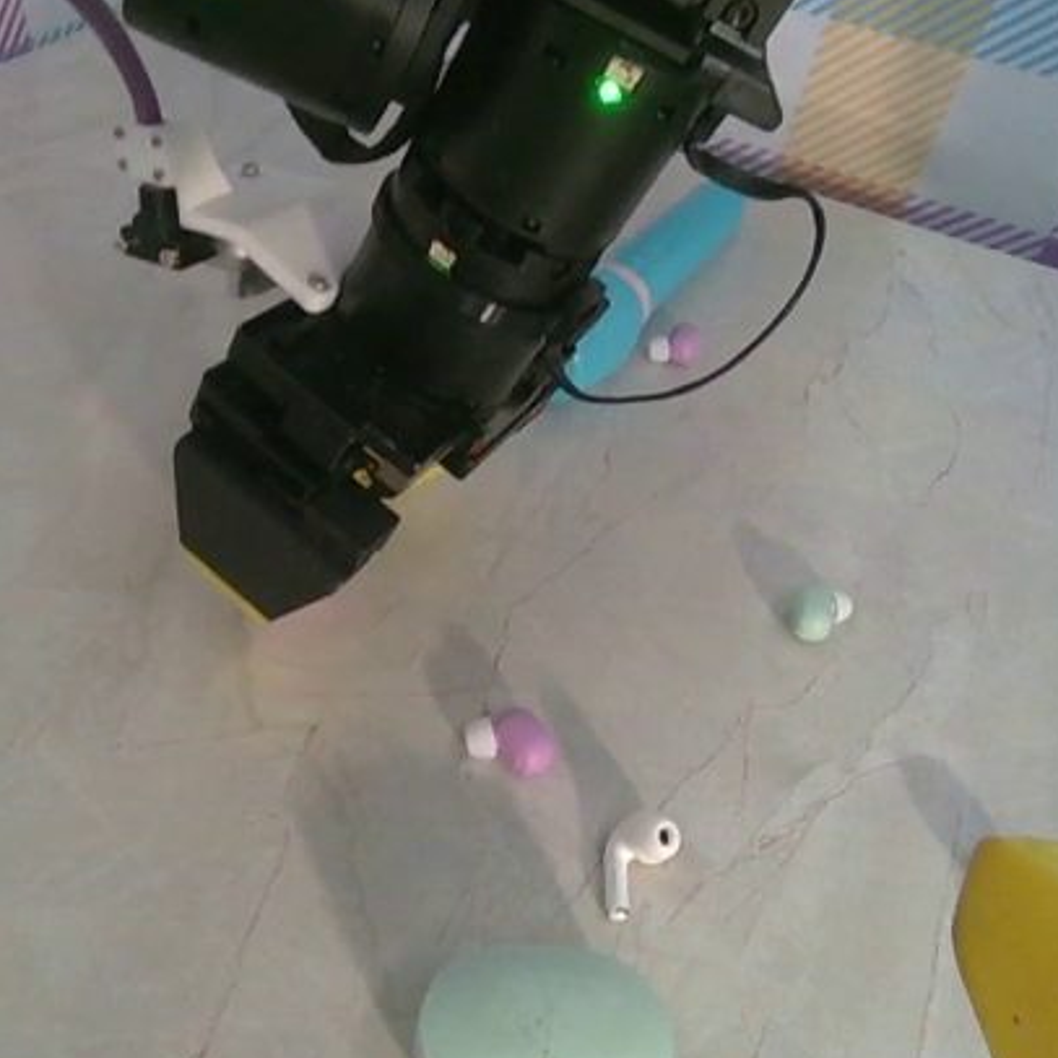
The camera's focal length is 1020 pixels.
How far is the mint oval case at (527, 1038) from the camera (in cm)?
23.8
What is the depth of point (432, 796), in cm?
30.1
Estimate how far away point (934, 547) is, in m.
0.40
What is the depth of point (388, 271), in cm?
25.8
